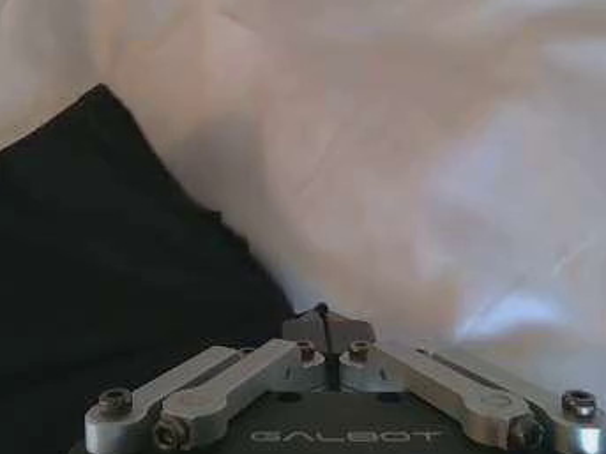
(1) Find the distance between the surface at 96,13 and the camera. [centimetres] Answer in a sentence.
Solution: The surface at 96,13 is at a depth of 34.9 centimetres.
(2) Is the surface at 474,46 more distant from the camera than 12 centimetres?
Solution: Yep.
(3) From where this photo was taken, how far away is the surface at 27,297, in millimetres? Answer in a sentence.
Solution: The z-distance from the camera to the surface at 27,297 is 273 millimetres.
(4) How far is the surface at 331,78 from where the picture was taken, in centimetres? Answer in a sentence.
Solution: The surface at 331,78 lies at roughly 29.1 centimetres from the camera.
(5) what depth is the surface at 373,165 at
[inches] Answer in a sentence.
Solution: The depth of the surface at 373,165 is 10.5 inches.
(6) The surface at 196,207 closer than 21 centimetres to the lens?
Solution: Nope.
